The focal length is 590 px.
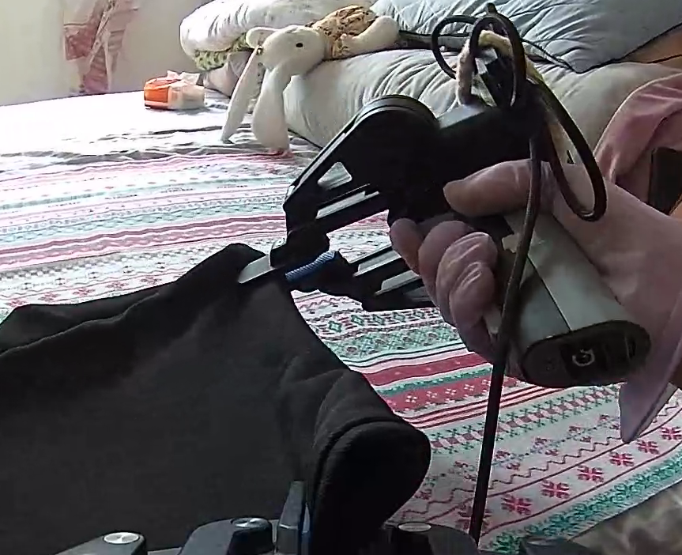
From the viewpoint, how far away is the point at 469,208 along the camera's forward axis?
0.783 ft

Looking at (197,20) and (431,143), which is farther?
(197,20)

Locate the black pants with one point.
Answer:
[18, 424]

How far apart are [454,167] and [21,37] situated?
101.81 inches

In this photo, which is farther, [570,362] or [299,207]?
[299,207]

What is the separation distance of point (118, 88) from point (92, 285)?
7.295 feet

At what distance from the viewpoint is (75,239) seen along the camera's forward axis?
53.4cm

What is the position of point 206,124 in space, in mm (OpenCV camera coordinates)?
(-262, -308, 1130)

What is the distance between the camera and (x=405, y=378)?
14.04 inches

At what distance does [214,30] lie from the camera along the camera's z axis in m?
1.352

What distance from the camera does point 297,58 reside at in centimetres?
90.4

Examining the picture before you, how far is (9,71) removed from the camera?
219.5cm

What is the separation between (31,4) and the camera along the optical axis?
83.69 inches

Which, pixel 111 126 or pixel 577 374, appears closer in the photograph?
pixel 577 374

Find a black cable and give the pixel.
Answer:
(487, 436)

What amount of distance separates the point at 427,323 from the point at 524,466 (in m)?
0.159

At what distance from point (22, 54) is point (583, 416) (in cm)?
263.9

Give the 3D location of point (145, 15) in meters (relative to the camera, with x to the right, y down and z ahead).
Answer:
(-0.835, -1.173, 2.325)

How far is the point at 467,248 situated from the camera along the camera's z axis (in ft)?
0.738
